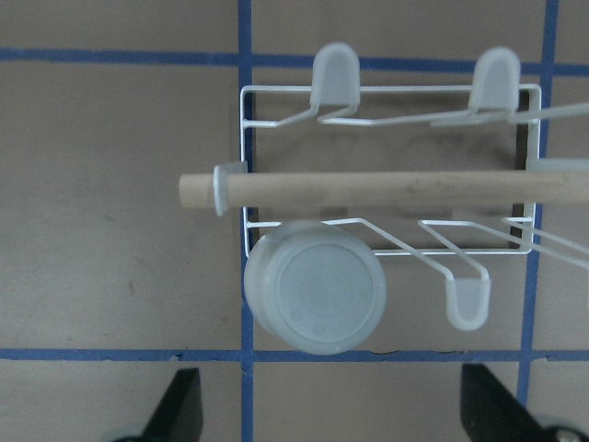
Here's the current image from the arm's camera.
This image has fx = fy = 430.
Prompt: camera to the spot at pixel (195, 110) distance pls
A: 0.386 metres
B: 1.442 metres
C: 0.746 metres
Response: A

Prompt: What's the distance to the spot at pixel (213, 50) from the camera position?
A: 1.695 metres
B: 0.622 metres
C: 0.377 metres
D: 1.027 metres
Response: C

Prompt: Tell me the distance between the camera and the spot at pixel (33, 288).
A: 0.100 metres
B: 0.409 metres
C: 0.202 metres
D: 0.828 metres
Response: B

Prompt: How far away does the spot at pixel (167, 144) sit from the point where this was shot?
A: 0.221 metres
B: 0.390 metres
C: 0.691 metres
D: 0.125 metres
Response: B

Prompt: Depth to the spot at pixel (113, 382), please.
A: 0.745 metres
B: 1.287 metres
C: 0.431 metres
Response: C

